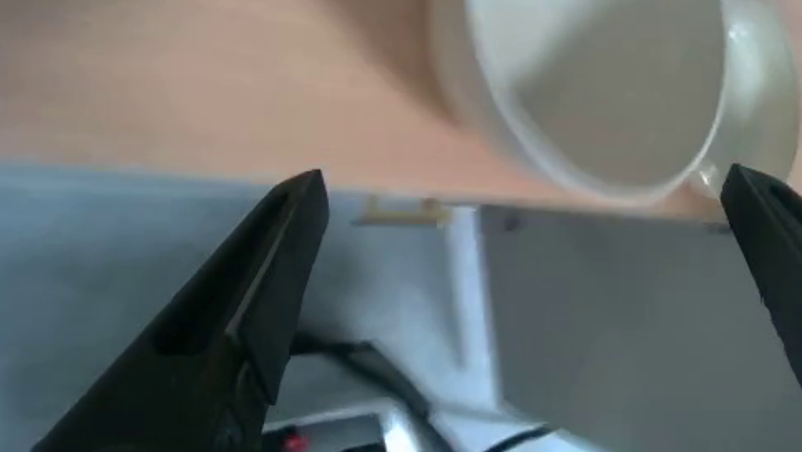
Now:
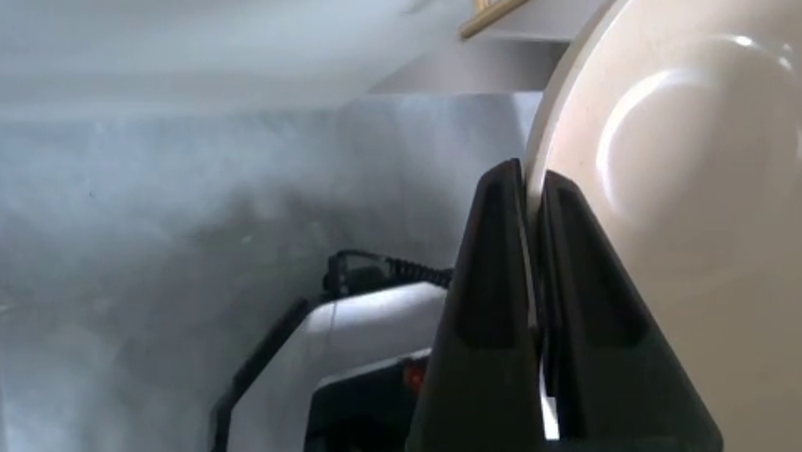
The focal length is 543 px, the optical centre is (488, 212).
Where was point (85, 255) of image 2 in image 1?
out of view
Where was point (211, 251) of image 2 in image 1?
[116, 300]
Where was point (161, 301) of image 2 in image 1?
[54, 344]
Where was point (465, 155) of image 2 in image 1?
[386, 235]
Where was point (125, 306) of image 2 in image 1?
[14, 345]
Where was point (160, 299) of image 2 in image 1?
[53, 342]
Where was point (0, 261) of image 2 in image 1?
out of view
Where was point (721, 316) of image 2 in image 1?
out of view
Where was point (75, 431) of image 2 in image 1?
out of view
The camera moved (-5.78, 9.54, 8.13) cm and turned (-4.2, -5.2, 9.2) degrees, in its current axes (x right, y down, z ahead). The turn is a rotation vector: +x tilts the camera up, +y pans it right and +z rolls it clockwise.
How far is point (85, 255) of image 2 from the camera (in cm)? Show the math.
Match in image 1: out of view, so can't triangulate
Estimated depth ≈ 70.2 cm
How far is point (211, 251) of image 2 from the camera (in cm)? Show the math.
Match in image 1: (116, 300)
Lens distortion: small
With the camera's turn undone = (116, 300) rotated by (4.2, 5.2, -9.2) degrees = (202, 307)
Parallax in y = 307 − 251 = 56 px
Pixels from centre = 307 − 212 = 95 px
Depth = (focal length × move down − pixels from centre × move ahead) ÷ parallax = (543 × 9.54 − 95 × 8.13) ÷ 56 = (5180.22 − 772.35) ÷ 56 = 4407.87 ÷ 56 = 78.7 cm
